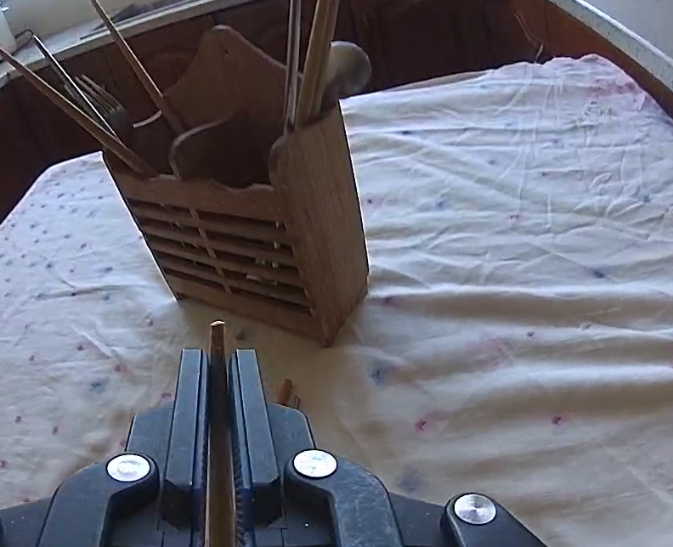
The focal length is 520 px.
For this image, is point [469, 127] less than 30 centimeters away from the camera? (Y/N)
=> N
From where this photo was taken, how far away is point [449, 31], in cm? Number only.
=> 123.7
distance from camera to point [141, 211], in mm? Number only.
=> 334
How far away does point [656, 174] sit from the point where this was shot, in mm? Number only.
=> 381
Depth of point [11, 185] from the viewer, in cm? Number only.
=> 132.6
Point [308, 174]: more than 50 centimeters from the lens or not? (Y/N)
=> N
